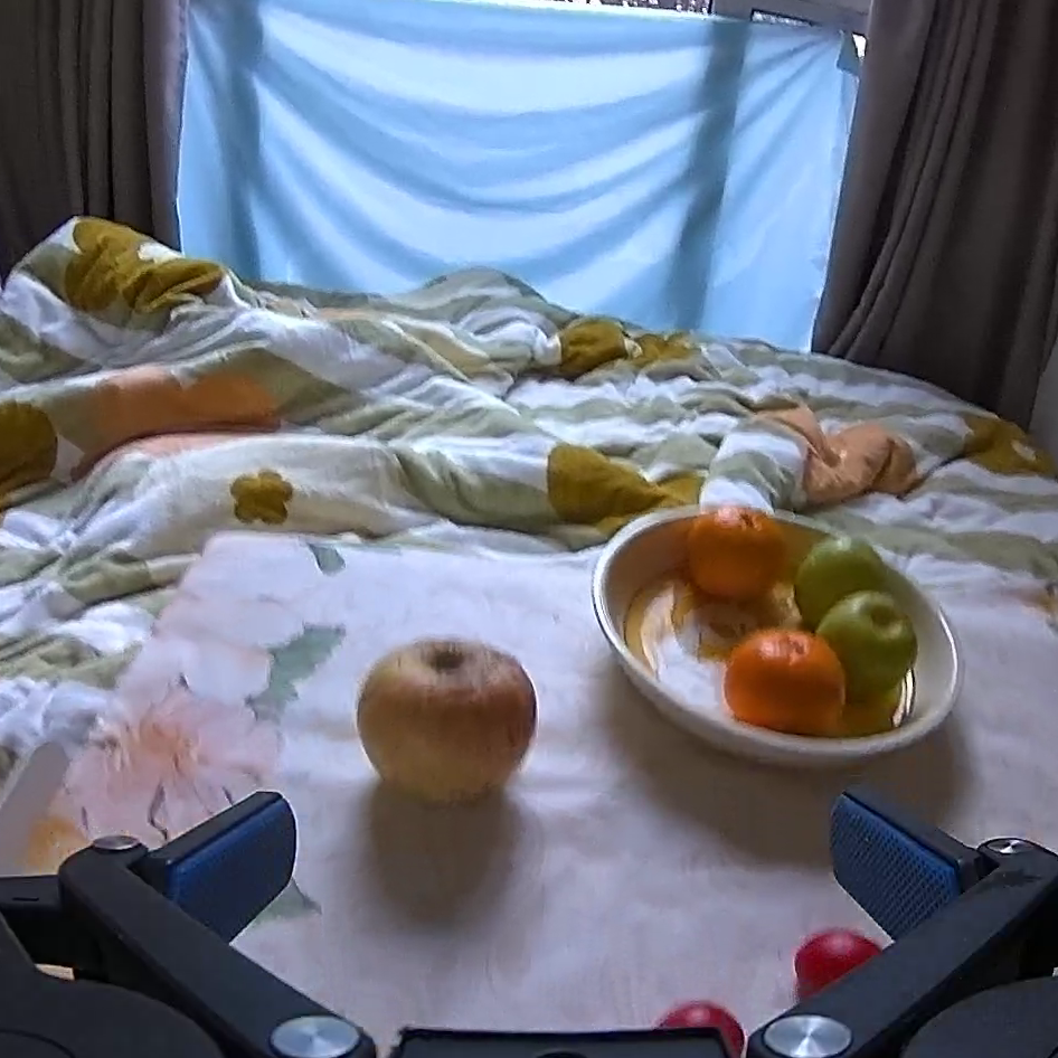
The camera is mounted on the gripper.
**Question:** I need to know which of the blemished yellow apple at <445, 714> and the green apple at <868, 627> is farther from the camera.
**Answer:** the green apple

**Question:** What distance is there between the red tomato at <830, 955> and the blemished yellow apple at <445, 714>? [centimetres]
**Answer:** approximately 16.9 cm

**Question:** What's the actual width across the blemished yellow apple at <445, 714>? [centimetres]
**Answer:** approximately 7.0 cm

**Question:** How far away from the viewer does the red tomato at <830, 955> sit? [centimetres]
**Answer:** approximately 27.5 cm

